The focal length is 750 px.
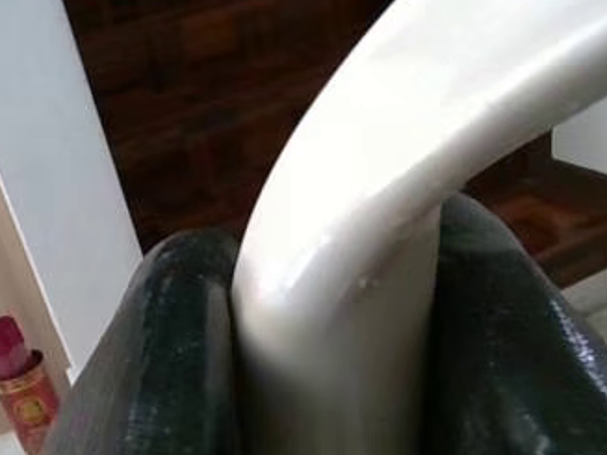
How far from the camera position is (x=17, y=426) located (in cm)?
123.1

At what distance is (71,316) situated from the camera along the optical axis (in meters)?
0.971

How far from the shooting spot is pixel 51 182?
910 mm

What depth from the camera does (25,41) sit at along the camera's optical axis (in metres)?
0.862

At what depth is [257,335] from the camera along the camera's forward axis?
6.9 centimetres

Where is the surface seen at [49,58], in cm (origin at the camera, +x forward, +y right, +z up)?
(87.4, -30.2, 20.0)

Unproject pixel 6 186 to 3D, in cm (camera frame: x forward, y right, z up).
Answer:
(89.1, -36.3, 5.0)

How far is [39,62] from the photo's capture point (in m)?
0.872

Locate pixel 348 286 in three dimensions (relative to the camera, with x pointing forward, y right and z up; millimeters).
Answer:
(62, 4, -5)

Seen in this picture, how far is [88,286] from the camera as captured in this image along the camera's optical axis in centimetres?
96.7

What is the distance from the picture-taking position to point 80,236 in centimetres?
94.3

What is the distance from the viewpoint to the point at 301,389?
0.069 meters
